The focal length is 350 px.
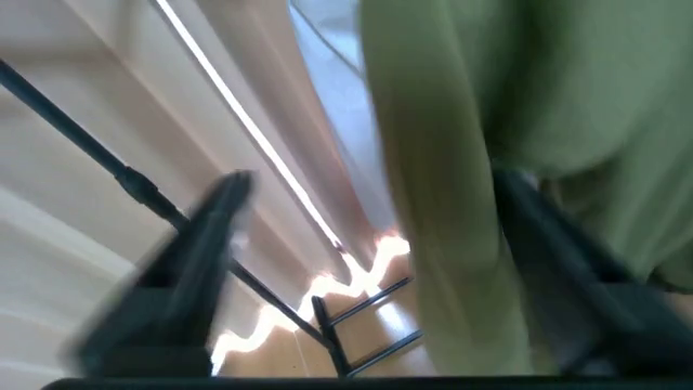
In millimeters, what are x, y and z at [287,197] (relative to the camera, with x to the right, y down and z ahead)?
(-121, 4, 851)

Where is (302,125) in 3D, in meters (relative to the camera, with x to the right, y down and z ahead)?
(-0.075, -0.148, 0.748)

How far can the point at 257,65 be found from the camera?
2.057ft

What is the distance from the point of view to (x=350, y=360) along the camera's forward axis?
1073mm

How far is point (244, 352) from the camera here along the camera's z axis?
4.022 feet

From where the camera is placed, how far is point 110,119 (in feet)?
1.958

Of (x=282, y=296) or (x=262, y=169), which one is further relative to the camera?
(x=282, y=296)

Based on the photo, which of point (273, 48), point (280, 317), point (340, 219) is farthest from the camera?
point (280, 317)

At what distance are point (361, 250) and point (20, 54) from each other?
35.03 inches

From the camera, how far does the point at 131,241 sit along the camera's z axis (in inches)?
30.52

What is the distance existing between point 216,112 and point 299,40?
200mm

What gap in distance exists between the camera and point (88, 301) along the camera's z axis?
0.864m

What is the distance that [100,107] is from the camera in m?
0.578

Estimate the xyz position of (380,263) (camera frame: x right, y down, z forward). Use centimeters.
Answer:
(14.5, 23.3, 122.6)

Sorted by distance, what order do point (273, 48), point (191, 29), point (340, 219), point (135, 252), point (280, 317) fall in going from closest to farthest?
point (191, 29) < point (273, 48) < point (135, 252) < point (340, 219) < point (280, 317)

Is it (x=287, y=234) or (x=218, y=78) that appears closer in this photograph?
(x=218, y=78)

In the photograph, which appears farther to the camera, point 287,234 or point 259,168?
point 287,234

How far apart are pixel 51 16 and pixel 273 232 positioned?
0.653 m

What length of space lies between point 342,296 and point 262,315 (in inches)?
11.32

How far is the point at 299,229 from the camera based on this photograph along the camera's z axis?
96.8cm

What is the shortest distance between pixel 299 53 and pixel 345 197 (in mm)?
416

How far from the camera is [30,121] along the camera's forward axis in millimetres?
579

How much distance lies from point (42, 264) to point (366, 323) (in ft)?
2.755
